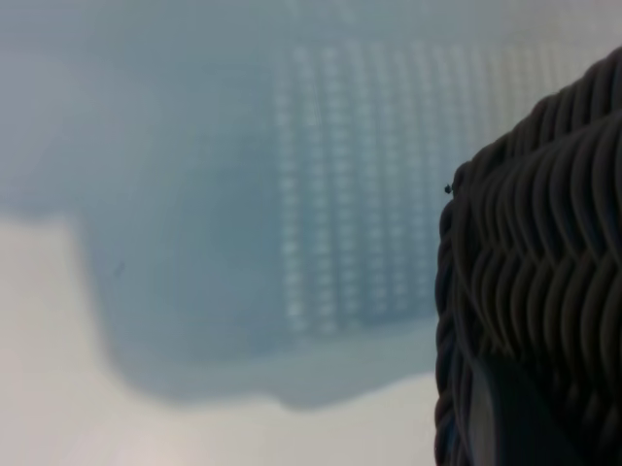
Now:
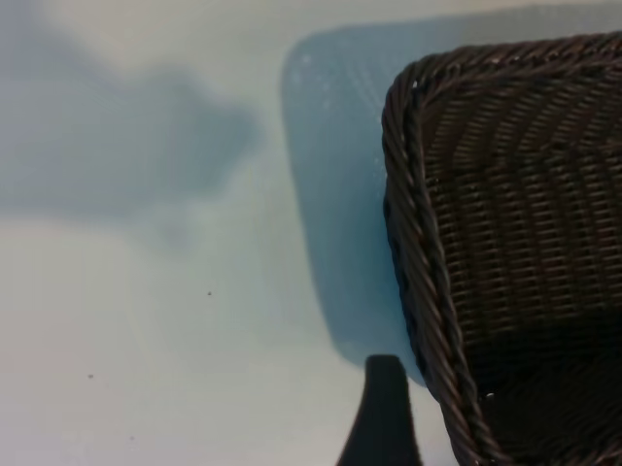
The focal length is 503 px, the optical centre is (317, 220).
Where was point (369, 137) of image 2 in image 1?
[434, 102]
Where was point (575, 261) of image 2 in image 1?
out of view
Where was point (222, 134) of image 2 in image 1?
[226, 35]
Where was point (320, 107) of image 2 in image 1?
[379, 36]
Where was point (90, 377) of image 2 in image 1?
out of view
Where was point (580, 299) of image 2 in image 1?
out of view
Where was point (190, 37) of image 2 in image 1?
out of view
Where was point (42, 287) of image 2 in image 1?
out of view
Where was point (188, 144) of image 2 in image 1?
[166, 34]
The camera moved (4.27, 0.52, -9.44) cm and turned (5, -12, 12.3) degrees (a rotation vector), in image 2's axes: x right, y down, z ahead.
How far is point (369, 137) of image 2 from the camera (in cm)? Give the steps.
Match in image 1: (434, 102)
Lens distortion: small
Without the rotation = (434, 102) rotated by (-5, 12, -12.3) degrees = (523, 106)
Parallax in x = 523 - 369 = 154 px
Pixels from centre = 523 - 317 = 206 px
Depth = (focal length · move right - pixels from centre · move ahead) / parallax = (503 · 4.27 - 206 · (-9.44)) / 154 = (2147.81 - (-1944.64)) / 154 = 4092.45 / 154 = 26.6 cm
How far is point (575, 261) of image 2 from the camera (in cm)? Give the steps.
Match in image 1: out of view, so can't triangulate
Depth ≈ 27.3 cm
